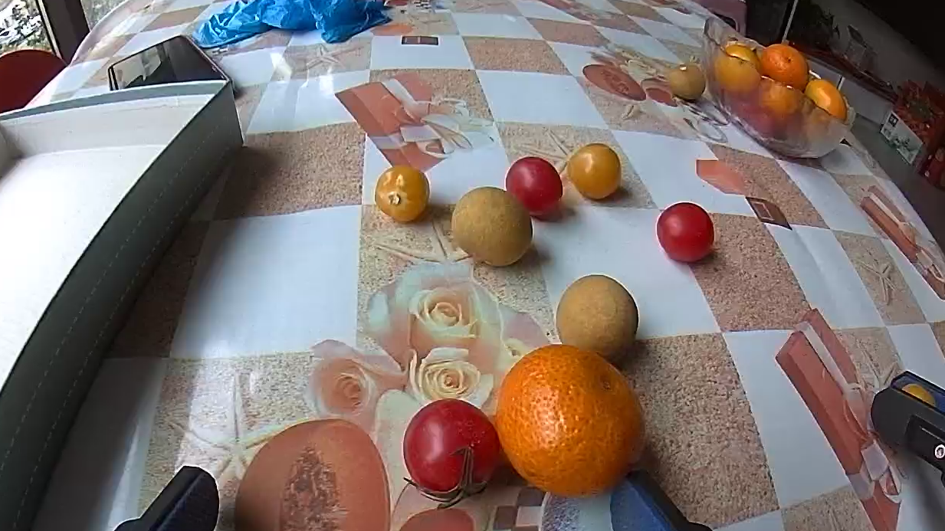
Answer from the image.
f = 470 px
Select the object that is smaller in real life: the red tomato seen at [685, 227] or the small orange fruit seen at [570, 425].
the red tomato
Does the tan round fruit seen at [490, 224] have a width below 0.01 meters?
no
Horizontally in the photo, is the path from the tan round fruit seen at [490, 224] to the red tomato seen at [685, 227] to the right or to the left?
right
